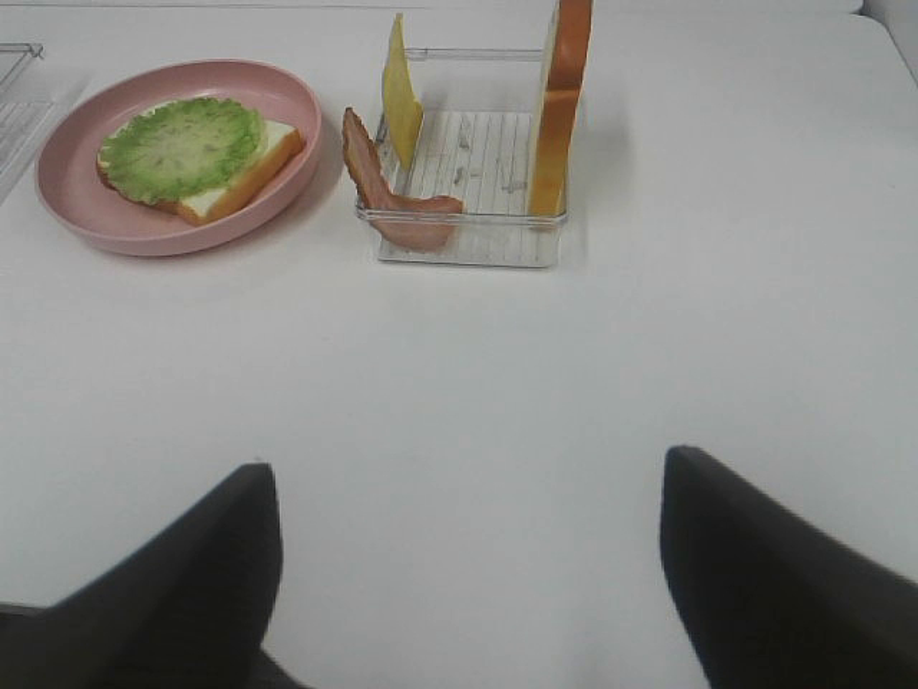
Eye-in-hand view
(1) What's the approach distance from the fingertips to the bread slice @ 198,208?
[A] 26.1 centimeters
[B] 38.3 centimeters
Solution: B
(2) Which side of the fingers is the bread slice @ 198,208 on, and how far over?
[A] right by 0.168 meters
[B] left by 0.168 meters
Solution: B
